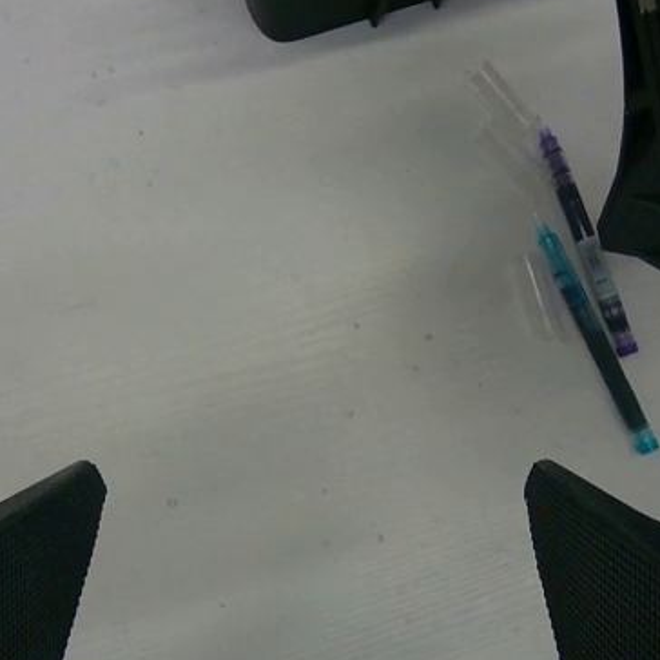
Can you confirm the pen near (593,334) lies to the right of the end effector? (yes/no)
yes
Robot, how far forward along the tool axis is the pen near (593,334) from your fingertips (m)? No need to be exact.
0.16 m
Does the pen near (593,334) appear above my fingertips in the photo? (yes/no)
yes
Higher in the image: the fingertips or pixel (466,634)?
the fingertips
